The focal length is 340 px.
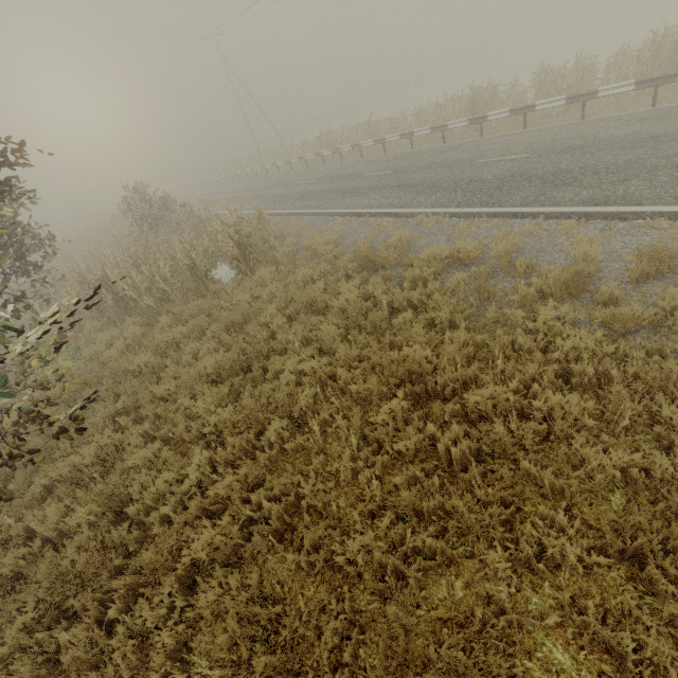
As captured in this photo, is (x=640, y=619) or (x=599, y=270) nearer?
(x=640, y=619)

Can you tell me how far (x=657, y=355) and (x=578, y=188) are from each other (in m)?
5.46

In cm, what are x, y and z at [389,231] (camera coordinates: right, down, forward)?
(155, -330, 1041)

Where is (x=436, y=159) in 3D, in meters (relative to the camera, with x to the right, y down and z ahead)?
(4.07, -7.46, 14.09)

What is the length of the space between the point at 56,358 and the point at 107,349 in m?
1.95

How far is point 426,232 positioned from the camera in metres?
9.45

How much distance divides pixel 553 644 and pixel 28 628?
5666mm

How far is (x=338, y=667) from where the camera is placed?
3.11 metres

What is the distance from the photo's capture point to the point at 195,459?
16.1 feet

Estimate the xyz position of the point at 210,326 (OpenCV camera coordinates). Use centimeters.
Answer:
(-330, -31, 868)

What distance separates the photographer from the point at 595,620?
9.20 feet

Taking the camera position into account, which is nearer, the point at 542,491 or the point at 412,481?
the point at 542,491

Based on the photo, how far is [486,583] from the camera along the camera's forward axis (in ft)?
10.6

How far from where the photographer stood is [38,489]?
6.07 m

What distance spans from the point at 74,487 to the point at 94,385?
3.71 meters

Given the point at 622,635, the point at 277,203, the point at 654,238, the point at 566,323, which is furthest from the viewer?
the point at 277,203

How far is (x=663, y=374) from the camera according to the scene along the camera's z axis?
12.3 ft

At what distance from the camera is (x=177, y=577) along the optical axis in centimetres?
399

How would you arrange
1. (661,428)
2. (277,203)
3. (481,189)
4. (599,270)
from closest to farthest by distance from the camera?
(661,428), (599,270), (481,189), (277,203)

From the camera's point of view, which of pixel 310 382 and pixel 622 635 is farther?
pixel 310 382

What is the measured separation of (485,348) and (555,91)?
48.5 ft

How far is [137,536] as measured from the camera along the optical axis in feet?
15.8
